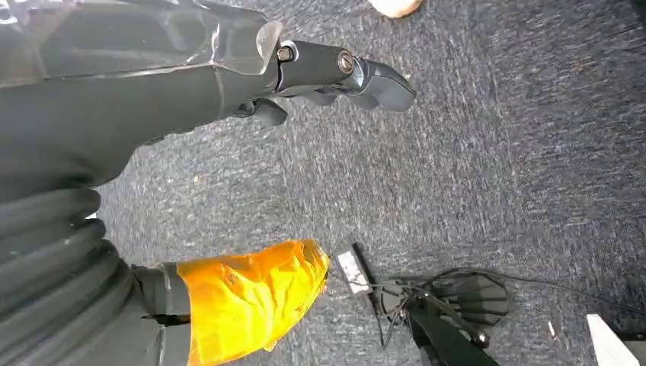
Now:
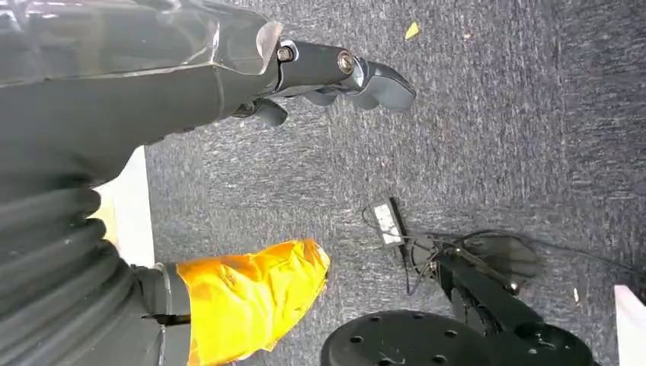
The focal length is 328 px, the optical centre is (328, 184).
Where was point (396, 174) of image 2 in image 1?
[356, 218]
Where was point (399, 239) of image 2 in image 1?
[367, 288]
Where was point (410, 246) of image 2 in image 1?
[379, 293]
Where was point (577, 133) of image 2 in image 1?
[524, 162]
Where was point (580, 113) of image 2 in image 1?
[524, 144]
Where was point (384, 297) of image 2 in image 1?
[359, 351]
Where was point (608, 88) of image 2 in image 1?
[545, 117]
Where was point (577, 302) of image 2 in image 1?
[554, 336]
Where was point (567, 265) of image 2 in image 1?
[538, 298]
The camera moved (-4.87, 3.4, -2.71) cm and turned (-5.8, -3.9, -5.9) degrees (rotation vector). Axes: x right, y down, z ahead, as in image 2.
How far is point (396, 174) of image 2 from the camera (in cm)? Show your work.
Same point in image 1: (356, 218)
Lens distortion: small
Without the rotation = (356, 218) rotated by (5.8, 3.9, 5.9) degrees = (376, 189)
Parallax in x = 376 - 396 = -20 px
Pixels from centre = 376 - 328 = 48 px
Depth = (focal length * move right - pixels from centre * move ahead) / parallax = (328 * (-4.87) - 48 * (-2.71)) / (-20) = (-1597.36 - (-130.08)) / (-20) = -1467.28 / (-20) = 73.4 cm
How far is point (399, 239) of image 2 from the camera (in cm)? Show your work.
Same point in image 1: (367, 288)
Lens distortion: small
Without the rotation = (367, 288) rotated by (5.8, 3.9, 5.9) degrees = (379, 258)
Parallax in x = 379 - 399 = -20 px
Pixels from centre = 379 - 328 = 51 px
Depth = (focal length * move right - pixels from centre * move ahead) / parallax = (328 * (-4.87) - 51 * (-2.71)) / (-20) = (-1597.36 - (-138.21)) / (-20) = -1459.15 / (-20) = 73.0 cm
